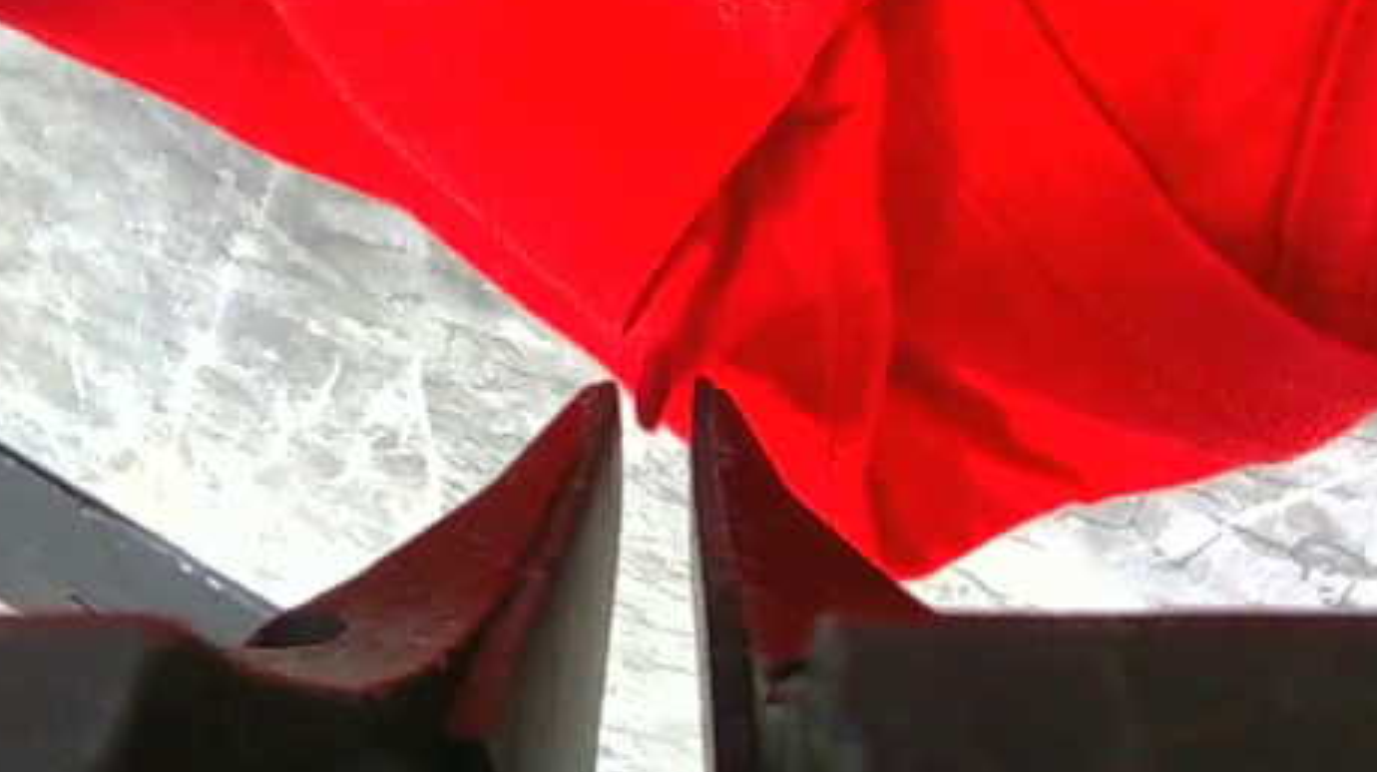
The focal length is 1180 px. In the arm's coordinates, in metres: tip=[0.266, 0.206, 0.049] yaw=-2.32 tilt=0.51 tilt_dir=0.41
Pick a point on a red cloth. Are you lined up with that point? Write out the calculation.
Red cloth: at (1013, 13)
Where the gripper would land: (674, 380)
Gap right in the image ≈ 0.030 m
Gap up in the image ≈ 0.048 m
Image right, in the arm's axes = (cos(yaw), sin(yaw)) = (cos(-2.32), sin(-2.32)) = (-0.681, -0.732)
Image up, in the arm's axes = (-sin(yaw), cos(yaw)) = (0.732, -0.681)
Move = gap right × image right + gap up × image up = 0.030 × (-0.681, -0.732) + 0.048 × (0.732, -0.681) = (0.015, -0.055) m
Target = tip + move = (0.266, 0.206) + (0.015, -0.055) = (0.281, 0.151) m
Distance to move = √(0.015² + (-0.055)²) = 0.057 m
Lined up (within 0.02 m)? 0.057 ≥ 0.02, so no
